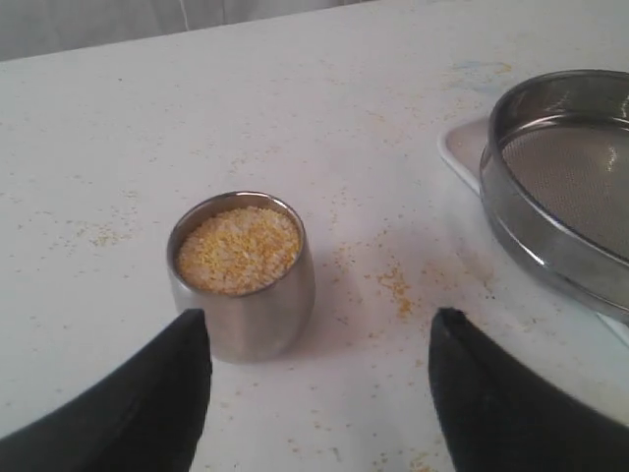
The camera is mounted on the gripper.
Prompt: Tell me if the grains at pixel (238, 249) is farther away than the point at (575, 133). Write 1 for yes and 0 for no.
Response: 0

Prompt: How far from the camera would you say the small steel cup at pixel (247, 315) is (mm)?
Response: ~225 millimetres

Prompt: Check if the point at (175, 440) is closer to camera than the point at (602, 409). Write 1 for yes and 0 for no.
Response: 1

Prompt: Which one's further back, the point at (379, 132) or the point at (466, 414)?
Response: The point at (379, 132)

